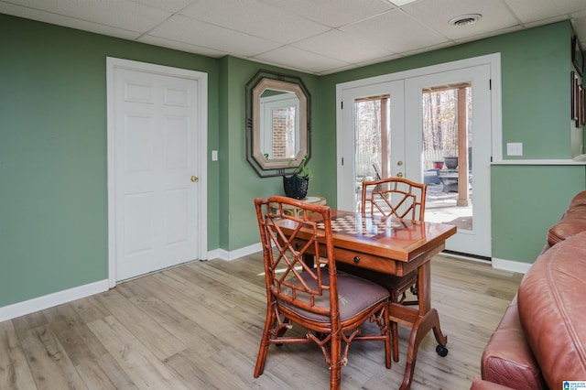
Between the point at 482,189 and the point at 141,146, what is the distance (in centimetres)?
340

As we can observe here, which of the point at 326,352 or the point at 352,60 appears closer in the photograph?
the point at 326,352

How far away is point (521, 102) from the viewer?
3301mm

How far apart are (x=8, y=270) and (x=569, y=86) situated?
474 cm

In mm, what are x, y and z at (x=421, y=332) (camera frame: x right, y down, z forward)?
(665, 712, 1844)

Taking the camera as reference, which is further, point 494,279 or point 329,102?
point 329,102

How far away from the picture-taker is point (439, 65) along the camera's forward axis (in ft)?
12.5

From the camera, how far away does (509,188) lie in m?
3.41

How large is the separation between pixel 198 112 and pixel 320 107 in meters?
1.85

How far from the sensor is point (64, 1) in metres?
2.42

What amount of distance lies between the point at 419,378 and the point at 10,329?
8.78 ft

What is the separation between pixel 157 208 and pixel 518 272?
3552 millimetres

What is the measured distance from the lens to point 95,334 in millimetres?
2359

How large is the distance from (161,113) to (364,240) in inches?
104

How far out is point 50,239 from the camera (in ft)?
9.34

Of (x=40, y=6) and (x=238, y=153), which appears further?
(x=238, y=153)

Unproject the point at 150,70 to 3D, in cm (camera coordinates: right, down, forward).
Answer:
(-136, -119, 342)

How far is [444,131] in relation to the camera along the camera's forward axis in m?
3.85

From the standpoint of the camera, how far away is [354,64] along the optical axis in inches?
171

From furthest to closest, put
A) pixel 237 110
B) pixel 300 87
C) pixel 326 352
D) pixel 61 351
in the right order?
pixel 300 87, pixel 237 110, pixel 61 351, pixel 326 352

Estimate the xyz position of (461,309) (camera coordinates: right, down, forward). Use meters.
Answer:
(1.24, 0.85, 2.63)

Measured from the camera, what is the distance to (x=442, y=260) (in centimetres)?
377

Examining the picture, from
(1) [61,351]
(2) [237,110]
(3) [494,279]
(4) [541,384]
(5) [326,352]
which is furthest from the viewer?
(2) [237,110]
